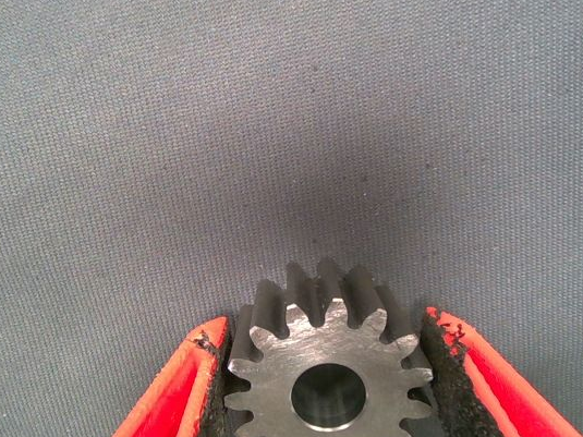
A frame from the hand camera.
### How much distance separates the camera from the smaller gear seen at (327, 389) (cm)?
8.8

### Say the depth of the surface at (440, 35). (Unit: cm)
9.3

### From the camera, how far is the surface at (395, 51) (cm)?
9.4

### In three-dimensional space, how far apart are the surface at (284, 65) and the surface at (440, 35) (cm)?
3.6

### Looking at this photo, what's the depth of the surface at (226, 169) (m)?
0.099

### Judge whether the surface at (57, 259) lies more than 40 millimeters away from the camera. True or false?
True.

